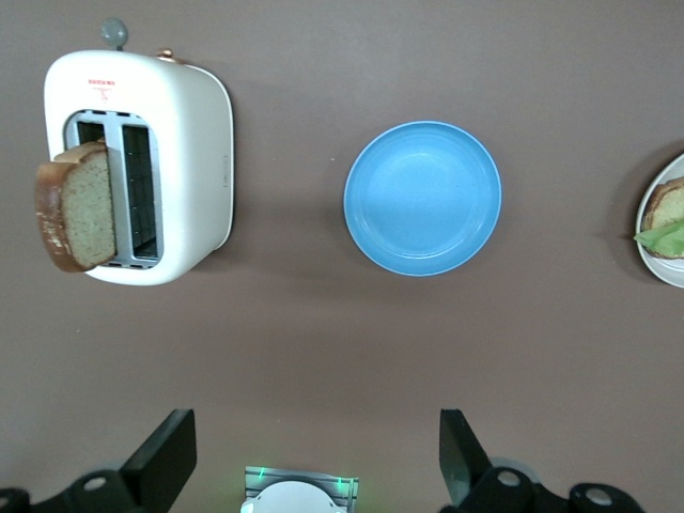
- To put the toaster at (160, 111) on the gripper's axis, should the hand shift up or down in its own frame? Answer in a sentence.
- It's up in the gripper's frame.
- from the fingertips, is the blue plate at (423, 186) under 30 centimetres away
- no
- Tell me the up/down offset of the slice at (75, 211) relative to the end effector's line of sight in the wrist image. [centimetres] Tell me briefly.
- 8.8 centimetres up relative to the gripper axis.
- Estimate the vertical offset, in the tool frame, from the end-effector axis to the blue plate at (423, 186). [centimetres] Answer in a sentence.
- Move 12.6 centimetres up.
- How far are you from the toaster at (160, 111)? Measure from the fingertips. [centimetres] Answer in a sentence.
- Distance is 32.5 centimetres.
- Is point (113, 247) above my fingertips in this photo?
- Yes.
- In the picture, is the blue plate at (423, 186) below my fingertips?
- No.
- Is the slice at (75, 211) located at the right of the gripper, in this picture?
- no
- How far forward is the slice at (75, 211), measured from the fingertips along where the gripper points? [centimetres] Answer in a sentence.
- The slice at (75, 211) is 19.2 centimetres ahead.
